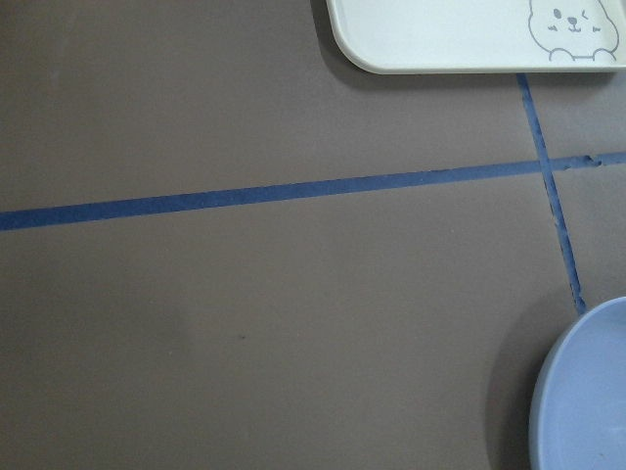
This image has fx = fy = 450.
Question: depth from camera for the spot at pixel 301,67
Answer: 30.3 centimeters

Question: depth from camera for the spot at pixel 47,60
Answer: 25.4 centimeters

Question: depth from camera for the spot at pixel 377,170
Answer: 30.7 centimeters

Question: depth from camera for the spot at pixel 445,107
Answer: 33.5 centimeters

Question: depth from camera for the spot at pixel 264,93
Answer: 29.2 centimeters

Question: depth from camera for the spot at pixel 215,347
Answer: 25.6 centimeters

